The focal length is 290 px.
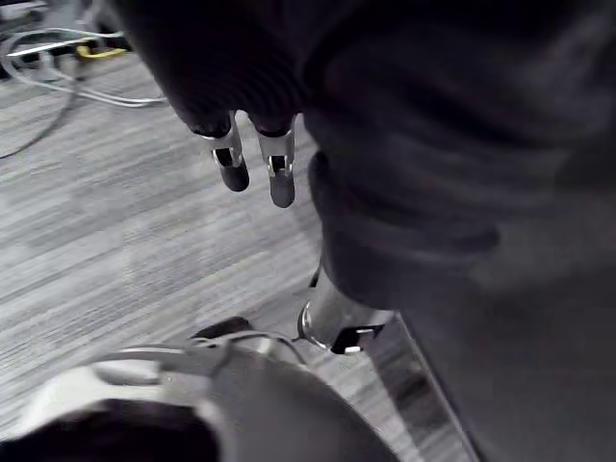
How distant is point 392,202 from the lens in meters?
0.085

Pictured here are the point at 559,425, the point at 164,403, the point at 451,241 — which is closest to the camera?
the point at 451,241

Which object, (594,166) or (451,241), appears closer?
(451,241)

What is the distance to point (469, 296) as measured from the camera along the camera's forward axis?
0.745 ft

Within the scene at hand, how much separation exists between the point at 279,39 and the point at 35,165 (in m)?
0.864

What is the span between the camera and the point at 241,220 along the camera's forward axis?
0.683 m

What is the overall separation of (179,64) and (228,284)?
616 millimetres

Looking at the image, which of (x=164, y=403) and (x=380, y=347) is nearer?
(x=164, y=403)

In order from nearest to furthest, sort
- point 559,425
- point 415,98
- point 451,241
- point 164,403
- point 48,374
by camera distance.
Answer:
point 415,98 → point 451,241 → point 164,403 → point 559,425 → point 48,374

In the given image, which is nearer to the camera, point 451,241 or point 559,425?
point 451,241

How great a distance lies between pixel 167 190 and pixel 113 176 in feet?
0.400

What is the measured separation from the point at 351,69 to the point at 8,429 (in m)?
0.807

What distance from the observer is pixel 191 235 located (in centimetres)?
66.2

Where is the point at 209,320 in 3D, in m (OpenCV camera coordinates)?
(-0.224, 0.160, 0.617)

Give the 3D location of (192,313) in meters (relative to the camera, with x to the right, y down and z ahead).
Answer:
(-0.260, 0.144, 0.616)

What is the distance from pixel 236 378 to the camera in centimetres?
14.0

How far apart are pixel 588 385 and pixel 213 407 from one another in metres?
0.232

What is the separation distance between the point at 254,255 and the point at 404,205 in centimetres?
60.8

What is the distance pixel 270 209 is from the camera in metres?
0.690

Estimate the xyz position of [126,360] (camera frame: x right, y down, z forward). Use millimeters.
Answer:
(-100, 61, 155)

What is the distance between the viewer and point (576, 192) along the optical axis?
16.3 centimetres

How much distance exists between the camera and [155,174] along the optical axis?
2.238ft

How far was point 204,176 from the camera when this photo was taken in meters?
0.695
